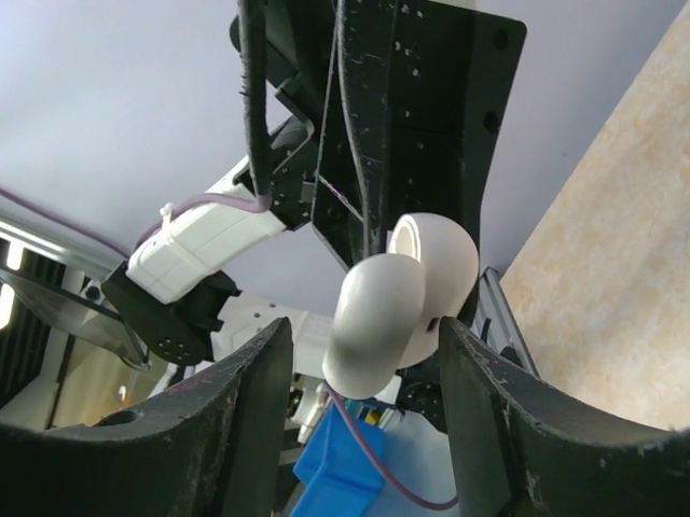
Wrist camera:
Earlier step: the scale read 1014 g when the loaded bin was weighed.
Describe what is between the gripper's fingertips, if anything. A smooth, white, rounded object
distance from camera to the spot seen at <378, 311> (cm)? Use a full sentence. In this image, the depth of the spot seen at <378, 311> is roughly 12.6 cm.
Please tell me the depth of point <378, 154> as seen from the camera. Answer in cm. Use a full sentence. The depth of point <378, 154> is 16.9 cm.
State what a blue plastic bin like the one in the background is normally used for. It is normally used for storing or carrying small items.
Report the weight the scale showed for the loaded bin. 1014 g
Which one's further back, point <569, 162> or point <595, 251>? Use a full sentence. Between point <569, 162> and point <595, 251>, the object deeper in the scene is point <569, 162>.
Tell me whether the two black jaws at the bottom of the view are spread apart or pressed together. The two black jaws are spread apart, with a gap between them.
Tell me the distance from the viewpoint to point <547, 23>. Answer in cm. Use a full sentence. Along the camera's viewing axis, point <547, 23> is 60.5 cm out.
